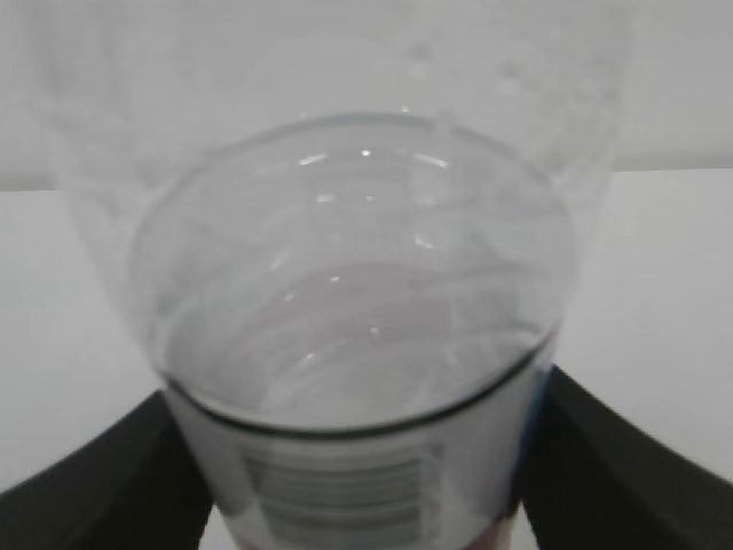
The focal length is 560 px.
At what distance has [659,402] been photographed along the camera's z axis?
0.210 metres

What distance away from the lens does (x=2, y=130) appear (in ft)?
1.190

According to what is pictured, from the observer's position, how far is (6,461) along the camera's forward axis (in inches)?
8.69

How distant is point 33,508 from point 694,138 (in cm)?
35.2

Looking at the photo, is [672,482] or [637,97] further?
[637,97]

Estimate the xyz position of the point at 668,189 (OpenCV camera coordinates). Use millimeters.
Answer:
(166, -36, 315)

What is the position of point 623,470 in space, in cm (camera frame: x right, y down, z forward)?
(3.3, 2.8, 7.3)

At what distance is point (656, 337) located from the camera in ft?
0.769

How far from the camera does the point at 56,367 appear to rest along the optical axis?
258 millimetres

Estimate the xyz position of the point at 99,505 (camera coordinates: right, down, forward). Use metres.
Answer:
(-0.032, 0.030, 0.067)

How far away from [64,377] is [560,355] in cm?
21.6

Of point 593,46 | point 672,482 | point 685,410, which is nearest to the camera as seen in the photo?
point 672,482

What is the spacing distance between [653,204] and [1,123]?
1.294ft

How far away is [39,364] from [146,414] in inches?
8.20

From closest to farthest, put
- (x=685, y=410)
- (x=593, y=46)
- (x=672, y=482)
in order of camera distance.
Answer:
(x=672, y=482) < (x=685, y=410) < (x=593, y=46)

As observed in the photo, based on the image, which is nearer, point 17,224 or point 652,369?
point 652,369

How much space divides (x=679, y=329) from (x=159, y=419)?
0.220 metres

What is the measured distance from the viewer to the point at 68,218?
1.175 feet

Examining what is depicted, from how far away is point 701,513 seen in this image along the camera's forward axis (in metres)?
0.065

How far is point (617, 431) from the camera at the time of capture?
0.082m

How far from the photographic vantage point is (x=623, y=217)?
300mm

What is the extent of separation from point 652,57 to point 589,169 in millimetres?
68
